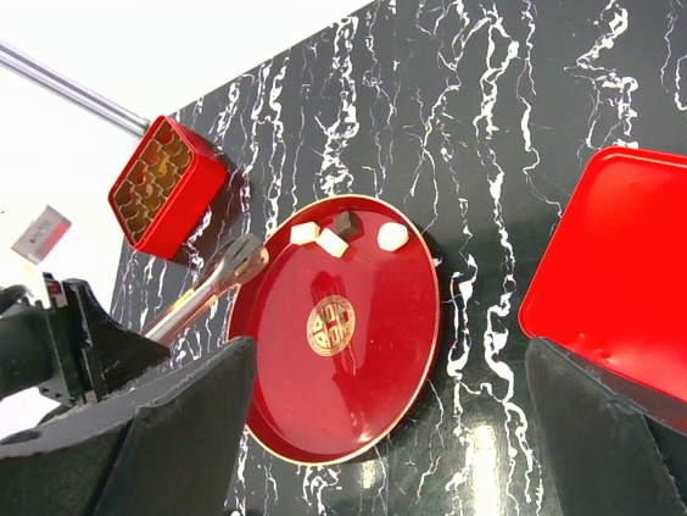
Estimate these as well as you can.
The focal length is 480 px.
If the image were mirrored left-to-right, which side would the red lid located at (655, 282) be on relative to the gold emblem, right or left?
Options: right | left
left
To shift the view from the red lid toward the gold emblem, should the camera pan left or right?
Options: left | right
left
